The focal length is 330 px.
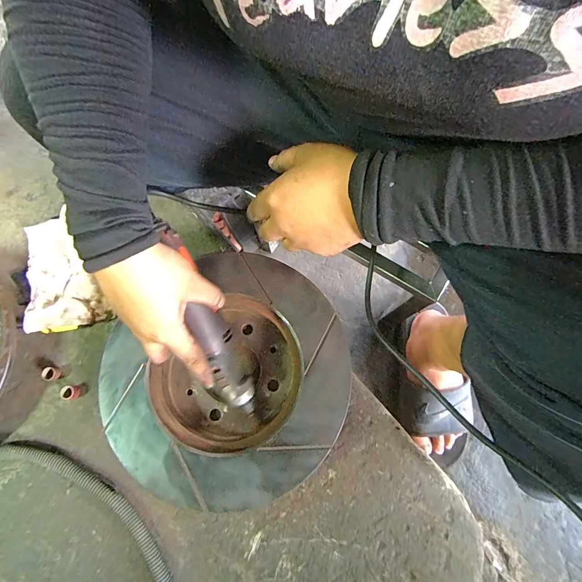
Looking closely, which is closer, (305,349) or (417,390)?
(305,349)

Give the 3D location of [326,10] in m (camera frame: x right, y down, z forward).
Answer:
(0.017, -0.131, 0.156)

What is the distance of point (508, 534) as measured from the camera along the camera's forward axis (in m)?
0.522

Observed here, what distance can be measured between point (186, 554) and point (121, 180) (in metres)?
0.361

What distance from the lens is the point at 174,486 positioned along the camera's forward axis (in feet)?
1.036

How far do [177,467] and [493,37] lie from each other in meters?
0.378

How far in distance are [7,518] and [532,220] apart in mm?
546

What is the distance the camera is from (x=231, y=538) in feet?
1.118

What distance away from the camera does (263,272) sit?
0.375m

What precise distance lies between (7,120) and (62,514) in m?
0.528

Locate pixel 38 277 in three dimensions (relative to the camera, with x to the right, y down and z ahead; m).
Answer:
(-0.308, -0.017, 0.406)

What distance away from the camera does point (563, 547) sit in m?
0.514

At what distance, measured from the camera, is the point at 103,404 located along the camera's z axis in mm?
336

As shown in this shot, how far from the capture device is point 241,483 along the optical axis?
31.3 cm

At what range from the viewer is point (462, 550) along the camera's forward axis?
0.328 meters

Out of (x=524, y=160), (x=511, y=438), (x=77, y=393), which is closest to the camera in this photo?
(x=524, y=160)

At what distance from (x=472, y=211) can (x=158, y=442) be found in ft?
1.098

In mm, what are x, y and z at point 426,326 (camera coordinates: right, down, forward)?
(213, 55, 523)

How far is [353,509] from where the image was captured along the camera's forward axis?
343 mm

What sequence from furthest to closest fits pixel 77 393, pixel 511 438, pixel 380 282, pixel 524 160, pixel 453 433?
pixel 380 282
pixel 453 433
pixel 77 393
pixel 511 438
pixel 524 160

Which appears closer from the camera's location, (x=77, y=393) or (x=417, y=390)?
(x=77, y=393)

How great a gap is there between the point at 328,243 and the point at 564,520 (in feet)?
1.996

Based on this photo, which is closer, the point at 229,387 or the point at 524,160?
the point at 524,160
